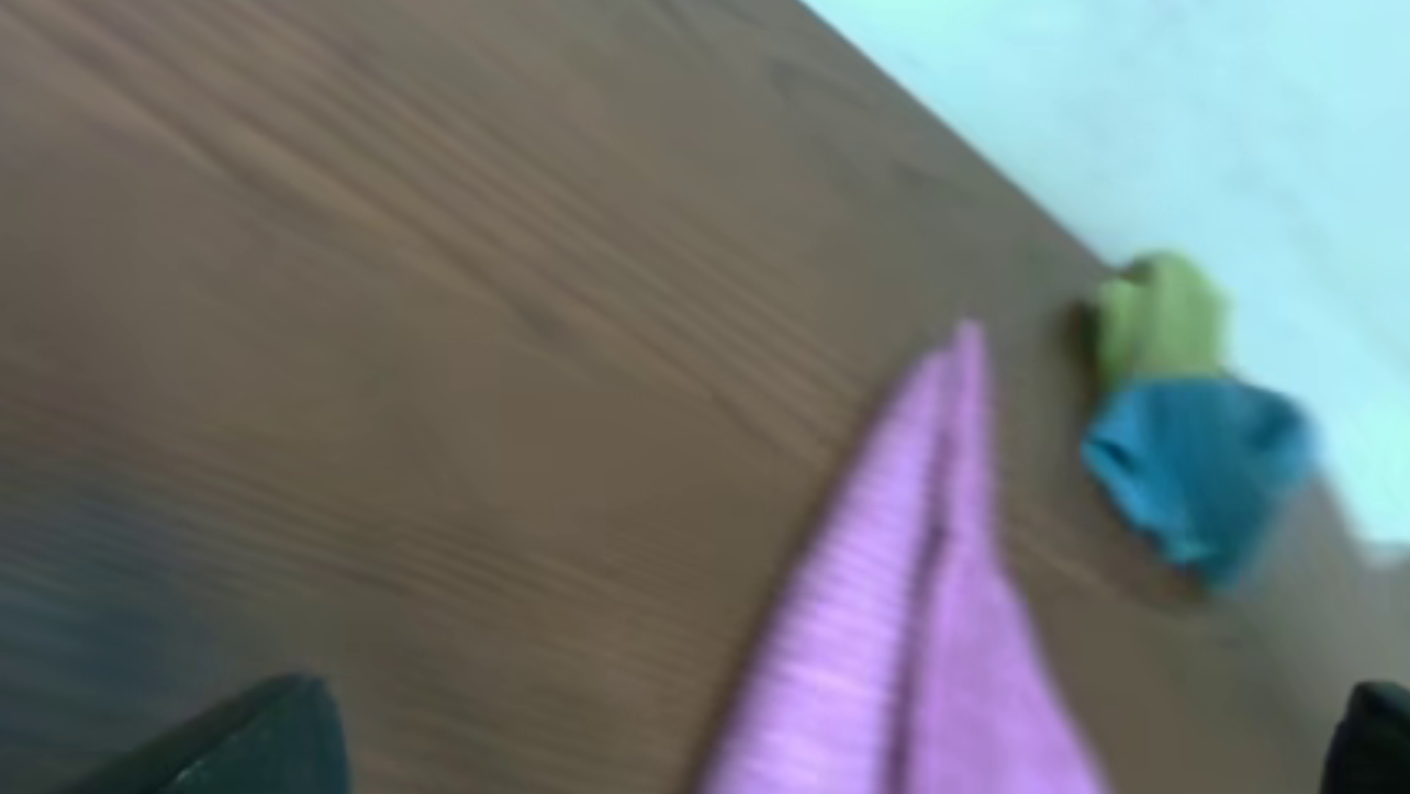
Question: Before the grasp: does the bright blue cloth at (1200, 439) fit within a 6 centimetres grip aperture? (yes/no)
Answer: no

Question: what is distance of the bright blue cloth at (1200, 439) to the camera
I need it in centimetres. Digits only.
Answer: 63.3

